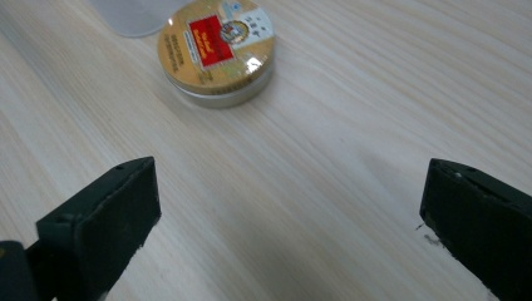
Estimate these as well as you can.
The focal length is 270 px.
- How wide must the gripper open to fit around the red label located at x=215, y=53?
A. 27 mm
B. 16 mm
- B
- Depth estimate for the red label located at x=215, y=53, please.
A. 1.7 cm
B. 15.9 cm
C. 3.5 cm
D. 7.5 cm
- B
